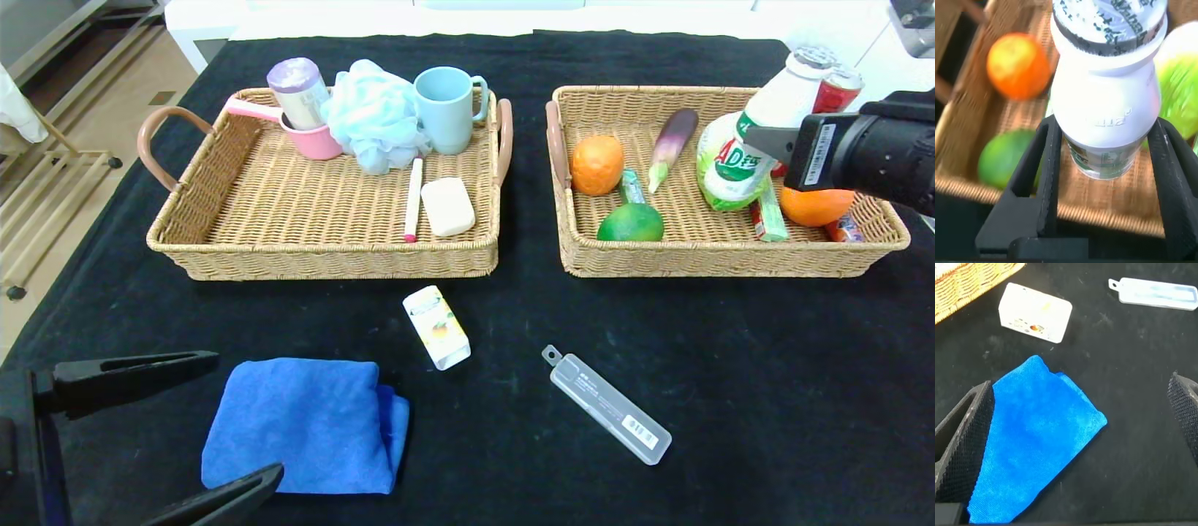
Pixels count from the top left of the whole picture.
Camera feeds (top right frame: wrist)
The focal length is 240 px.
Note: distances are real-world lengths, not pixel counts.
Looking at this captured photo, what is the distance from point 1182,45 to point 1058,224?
0.241 metres

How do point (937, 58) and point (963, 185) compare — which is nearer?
point (963, 185)

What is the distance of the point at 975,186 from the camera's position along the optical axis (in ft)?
0.748

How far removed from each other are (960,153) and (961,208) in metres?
0.068

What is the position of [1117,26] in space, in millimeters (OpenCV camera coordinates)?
(13, -27, 61)

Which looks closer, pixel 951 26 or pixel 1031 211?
pixel 1031 211

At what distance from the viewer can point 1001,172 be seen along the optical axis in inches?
9.19

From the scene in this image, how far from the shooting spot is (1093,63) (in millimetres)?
67

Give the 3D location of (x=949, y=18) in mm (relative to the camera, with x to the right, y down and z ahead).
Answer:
(-166, -162, 354)

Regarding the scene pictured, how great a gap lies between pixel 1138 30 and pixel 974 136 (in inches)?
10.92

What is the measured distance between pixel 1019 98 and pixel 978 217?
148 mm

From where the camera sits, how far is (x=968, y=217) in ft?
0.939

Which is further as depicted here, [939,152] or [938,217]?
[938,217]

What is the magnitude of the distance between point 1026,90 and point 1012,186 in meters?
0.202

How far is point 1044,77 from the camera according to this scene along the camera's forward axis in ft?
0.942

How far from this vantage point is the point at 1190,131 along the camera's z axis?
233 millimetres

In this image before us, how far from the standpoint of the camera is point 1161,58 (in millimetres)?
250

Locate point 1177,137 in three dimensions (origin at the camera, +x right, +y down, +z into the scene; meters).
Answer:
(0.052, 0.003, 0.108)

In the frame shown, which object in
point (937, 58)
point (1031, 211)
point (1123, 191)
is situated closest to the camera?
point (1031, 211)

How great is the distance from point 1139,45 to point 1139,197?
0.236 meters

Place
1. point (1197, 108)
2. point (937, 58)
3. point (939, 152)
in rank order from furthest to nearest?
point (937, 58), point (939, 152), point (1197, 108)

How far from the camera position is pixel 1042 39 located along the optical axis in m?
0.348

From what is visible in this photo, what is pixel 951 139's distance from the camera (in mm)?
264
